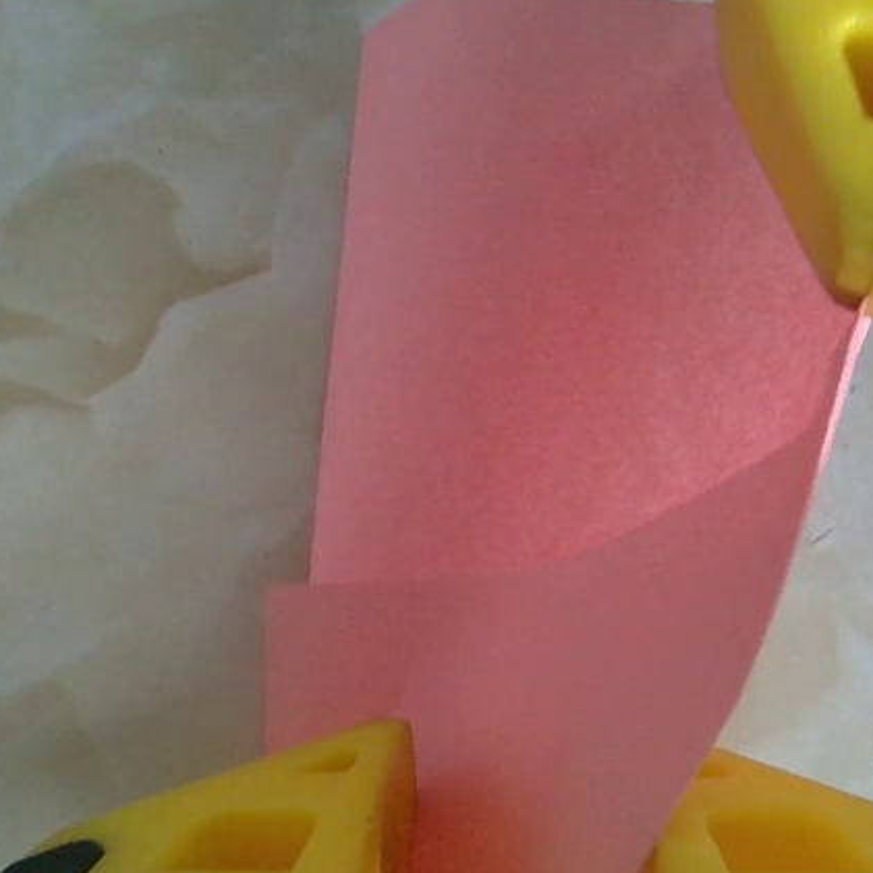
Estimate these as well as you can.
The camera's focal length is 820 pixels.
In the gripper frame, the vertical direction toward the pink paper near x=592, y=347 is up.
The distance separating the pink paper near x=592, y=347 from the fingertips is 2.2 inches.
